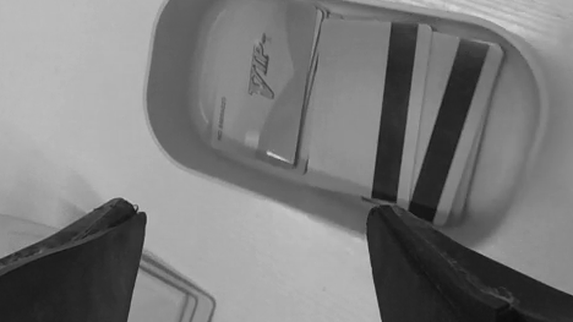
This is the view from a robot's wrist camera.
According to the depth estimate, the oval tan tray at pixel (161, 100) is 28.6 cm from the camera.
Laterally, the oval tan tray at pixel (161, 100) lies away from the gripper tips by 5.2 cm to the left.
